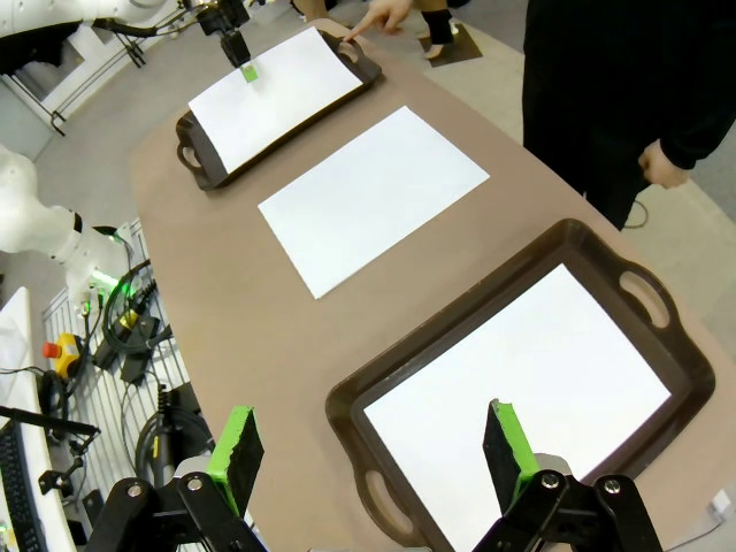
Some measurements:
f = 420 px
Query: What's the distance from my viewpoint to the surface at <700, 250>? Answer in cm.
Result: 123.3 centimeters
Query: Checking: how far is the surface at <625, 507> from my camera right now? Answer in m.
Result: 0.074 meters
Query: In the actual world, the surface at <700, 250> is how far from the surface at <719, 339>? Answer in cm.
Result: 35.7 centimeters
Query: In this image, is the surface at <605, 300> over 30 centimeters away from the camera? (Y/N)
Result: Y
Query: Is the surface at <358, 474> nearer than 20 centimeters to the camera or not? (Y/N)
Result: N
